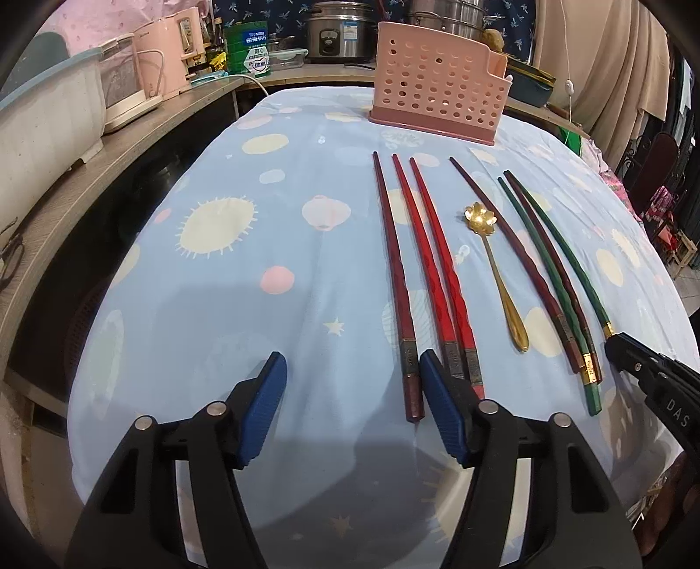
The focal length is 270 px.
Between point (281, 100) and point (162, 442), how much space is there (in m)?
0.496

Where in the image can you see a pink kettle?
(171, 57)

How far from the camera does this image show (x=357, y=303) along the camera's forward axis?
14.3cm

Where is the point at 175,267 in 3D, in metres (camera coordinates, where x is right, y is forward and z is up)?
(-0.117, 0.153, 0.011)

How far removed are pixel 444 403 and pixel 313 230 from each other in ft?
0.437

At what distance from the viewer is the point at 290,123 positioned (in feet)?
0.970

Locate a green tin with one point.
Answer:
(246, 47)

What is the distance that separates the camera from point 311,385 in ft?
0.377

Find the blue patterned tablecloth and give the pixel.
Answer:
(285, 228)

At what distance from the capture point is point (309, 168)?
0.226m

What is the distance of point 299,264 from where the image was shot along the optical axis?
15.7cm

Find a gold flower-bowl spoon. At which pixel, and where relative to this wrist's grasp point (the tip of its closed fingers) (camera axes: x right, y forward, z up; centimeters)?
[494, 267], offset (9.8, 3.3, 4.6)

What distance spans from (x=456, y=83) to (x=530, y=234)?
21.8 centimetres

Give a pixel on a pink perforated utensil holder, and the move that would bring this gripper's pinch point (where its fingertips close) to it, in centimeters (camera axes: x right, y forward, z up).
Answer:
(437, 94), offset (11.0, 13.5, 27.4)

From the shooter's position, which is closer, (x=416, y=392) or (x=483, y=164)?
(x=416, y=392)

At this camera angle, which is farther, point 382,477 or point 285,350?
point 285,350

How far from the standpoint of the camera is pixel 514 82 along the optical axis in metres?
0.548

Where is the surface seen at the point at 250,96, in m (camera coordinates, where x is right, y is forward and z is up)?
(-0.277, 0.574, 0.518)

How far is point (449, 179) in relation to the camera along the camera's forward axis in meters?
0.228

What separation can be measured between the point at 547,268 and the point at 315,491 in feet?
0.676

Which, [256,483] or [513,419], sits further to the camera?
[256,483]

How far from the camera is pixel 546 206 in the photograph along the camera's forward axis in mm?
218
